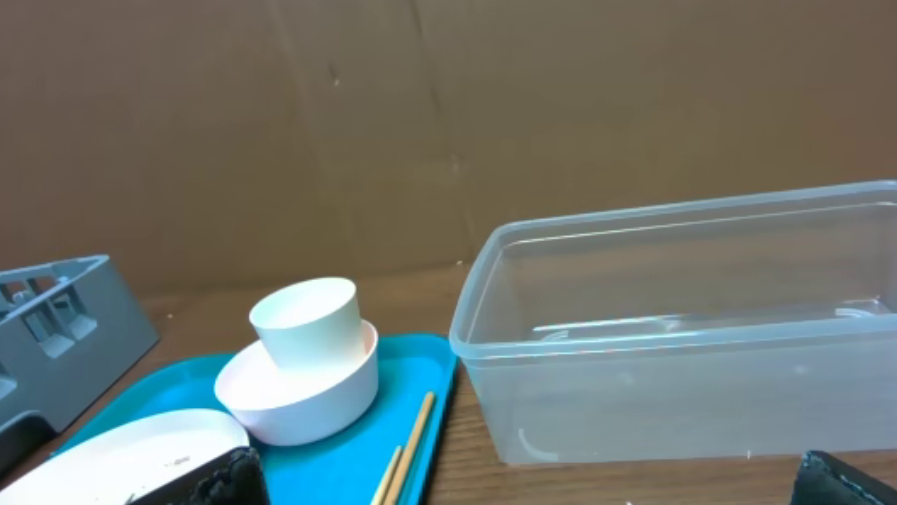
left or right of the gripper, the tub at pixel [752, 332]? Hmm, right.
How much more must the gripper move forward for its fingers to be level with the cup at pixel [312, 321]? 25.3 cm more.
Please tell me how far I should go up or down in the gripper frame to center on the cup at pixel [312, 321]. In the gripper frame, the vertical correction needed to align with the cup at pixel [312, 321] is 11.0 cm down.
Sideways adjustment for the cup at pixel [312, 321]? Just about 14.6 cm to the left.
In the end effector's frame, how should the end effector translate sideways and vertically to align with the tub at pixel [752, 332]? It's 10.9 cm to the right and 6.5 cm down.
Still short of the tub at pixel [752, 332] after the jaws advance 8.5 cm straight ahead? Yep.
